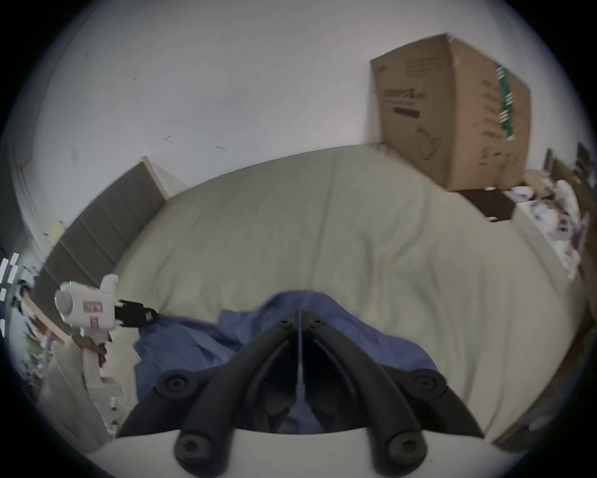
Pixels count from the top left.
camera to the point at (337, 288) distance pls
0.283 meters
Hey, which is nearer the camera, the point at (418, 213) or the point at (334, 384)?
The point at (334, 384)
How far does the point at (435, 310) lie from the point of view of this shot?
0.204 meters
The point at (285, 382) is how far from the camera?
0.073 meters
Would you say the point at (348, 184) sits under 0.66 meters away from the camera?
Yes
